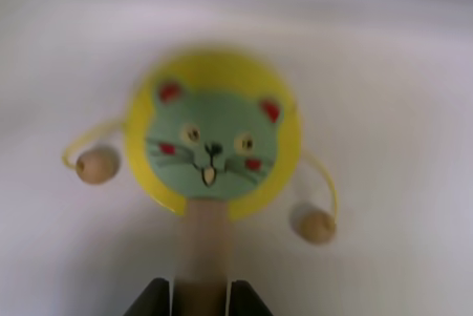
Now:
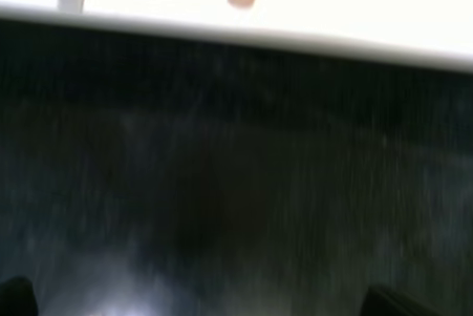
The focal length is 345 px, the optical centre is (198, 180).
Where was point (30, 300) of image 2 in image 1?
on the gripper
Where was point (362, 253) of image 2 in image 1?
out of view
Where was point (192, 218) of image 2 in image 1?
out of view
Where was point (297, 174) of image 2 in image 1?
out of view
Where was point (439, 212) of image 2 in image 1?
out of view
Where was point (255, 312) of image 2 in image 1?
out of view
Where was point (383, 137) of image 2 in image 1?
out of view
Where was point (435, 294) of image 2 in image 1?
out of view
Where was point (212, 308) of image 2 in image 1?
out of view
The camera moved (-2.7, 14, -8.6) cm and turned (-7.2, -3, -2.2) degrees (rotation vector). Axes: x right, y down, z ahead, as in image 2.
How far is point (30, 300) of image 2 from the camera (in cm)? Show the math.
Same point in image 1: it moves with the camera, so can't triangulate
Estimated depth: about 9.4 cm
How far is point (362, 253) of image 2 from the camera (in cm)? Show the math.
Same point in image 1: out of view, so can't triangulate
Estimated depth: about 26.5 cm
